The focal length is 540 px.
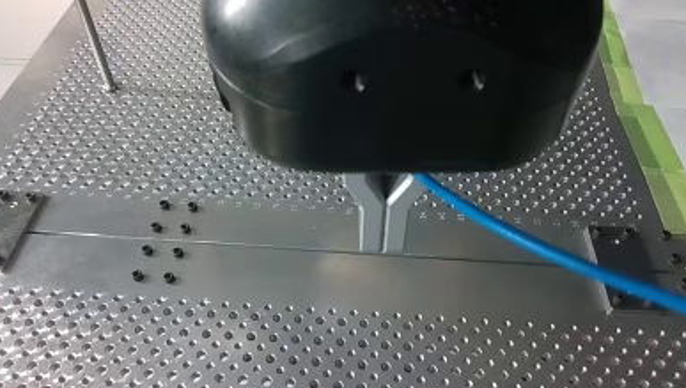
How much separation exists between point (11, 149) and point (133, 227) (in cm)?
20.3

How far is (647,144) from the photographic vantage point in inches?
25.85

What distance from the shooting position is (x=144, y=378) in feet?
1.47

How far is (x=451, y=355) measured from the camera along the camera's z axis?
46.8cm

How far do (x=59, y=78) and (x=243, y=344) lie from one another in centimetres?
47.6

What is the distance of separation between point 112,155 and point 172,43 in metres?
0.23

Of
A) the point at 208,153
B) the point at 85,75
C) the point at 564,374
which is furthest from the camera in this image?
the point at 85,75

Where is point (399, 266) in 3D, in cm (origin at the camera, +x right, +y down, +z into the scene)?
(5.6, 7.2, 53.0)

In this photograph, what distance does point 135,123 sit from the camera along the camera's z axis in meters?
0.67

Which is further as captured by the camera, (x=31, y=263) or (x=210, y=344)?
(x=31, y=263)

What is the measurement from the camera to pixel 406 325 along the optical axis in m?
0.49

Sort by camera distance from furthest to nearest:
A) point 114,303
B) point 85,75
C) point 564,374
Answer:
point 85,75 → point 114,303 → point 564,374

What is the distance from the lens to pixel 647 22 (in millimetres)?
855

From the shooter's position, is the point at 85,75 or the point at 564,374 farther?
the point at 85,75

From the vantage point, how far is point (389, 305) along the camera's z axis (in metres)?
0.50

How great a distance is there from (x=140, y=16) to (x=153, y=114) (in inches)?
9.36

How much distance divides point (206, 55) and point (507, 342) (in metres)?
0.55

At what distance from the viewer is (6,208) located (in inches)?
22.19

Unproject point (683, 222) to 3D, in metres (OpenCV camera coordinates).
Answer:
(0.362, 0.030, 0.575)

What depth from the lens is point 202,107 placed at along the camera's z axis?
68.9cm

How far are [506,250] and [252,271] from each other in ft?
0.84

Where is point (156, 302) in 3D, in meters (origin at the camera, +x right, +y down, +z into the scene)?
(-0.173, 0.101, 0.498)

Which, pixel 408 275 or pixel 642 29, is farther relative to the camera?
pixel 642 29
